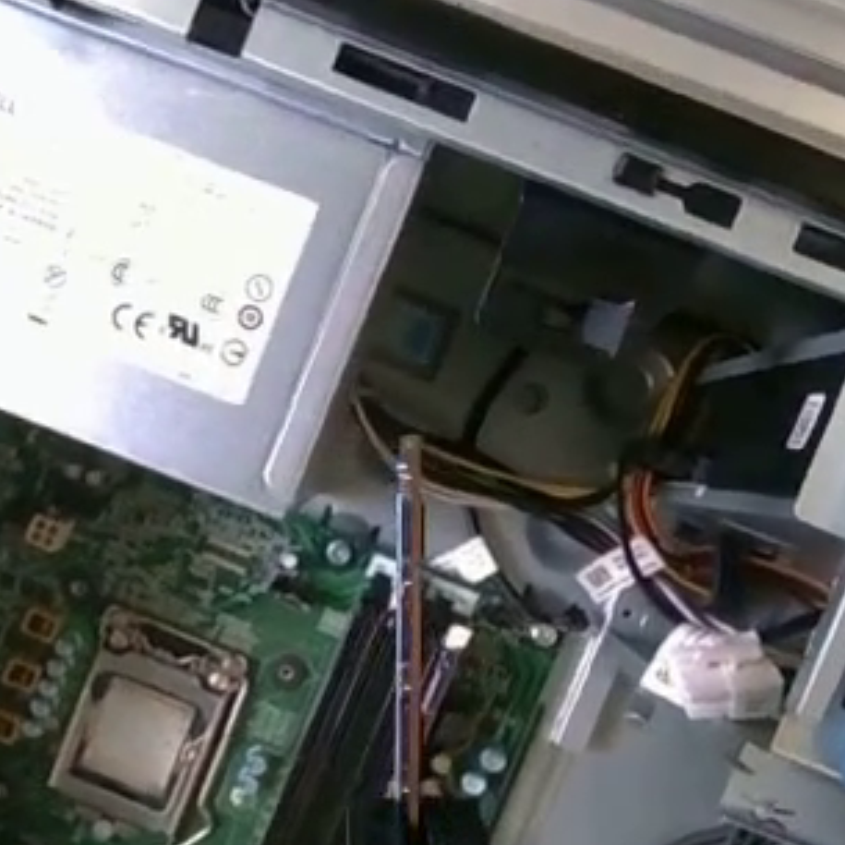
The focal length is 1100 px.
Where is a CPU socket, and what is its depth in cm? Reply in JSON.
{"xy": [162, 702], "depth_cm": 36.1}
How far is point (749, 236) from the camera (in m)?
0.20
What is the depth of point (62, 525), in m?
0.36
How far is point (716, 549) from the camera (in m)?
0.34
